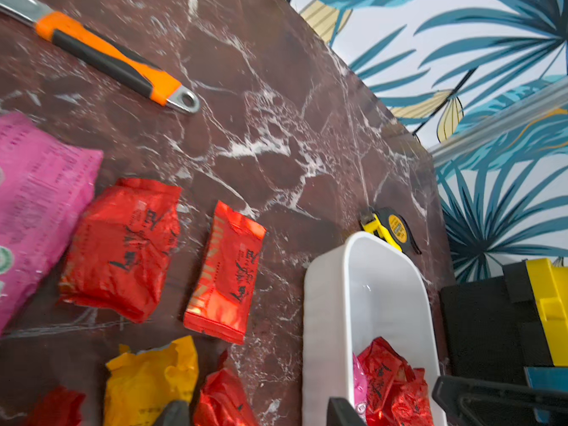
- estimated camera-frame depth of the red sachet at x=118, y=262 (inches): 6
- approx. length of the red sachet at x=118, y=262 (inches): 3
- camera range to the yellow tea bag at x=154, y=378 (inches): 6
